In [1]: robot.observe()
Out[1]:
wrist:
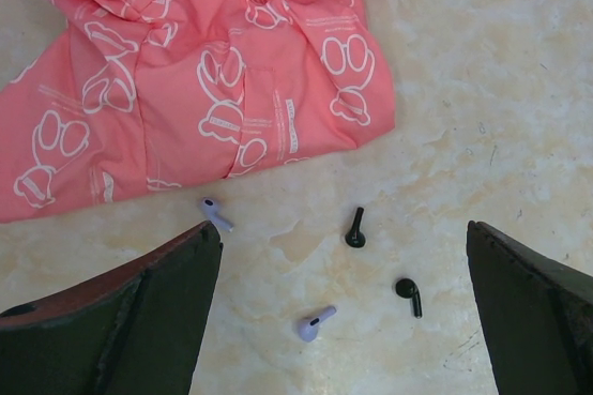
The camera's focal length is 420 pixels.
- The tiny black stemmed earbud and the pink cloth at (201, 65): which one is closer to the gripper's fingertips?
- the pink cloth
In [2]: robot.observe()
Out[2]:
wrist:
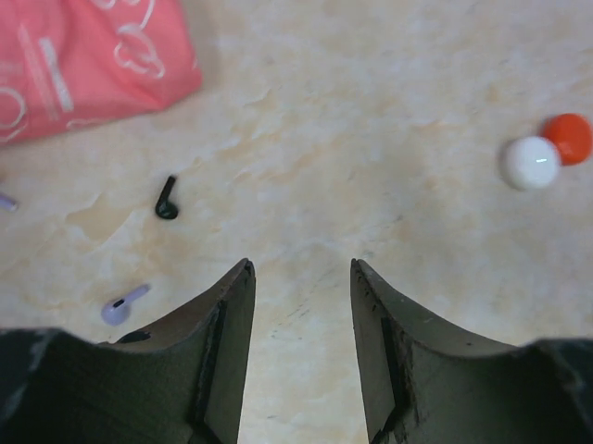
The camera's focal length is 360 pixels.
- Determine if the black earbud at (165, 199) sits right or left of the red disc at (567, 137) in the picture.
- left
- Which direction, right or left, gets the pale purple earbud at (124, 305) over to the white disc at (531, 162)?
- right
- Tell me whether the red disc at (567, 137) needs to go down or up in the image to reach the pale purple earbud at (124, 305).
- down
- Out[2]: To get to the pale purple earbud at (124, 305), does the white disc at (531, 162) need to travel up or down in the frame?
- down
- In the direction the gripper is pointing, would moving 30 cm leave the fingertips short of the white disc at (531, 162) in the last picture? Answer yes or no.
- no
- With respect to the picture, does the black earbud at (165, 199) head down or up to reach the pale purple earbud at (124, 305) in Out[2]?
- down
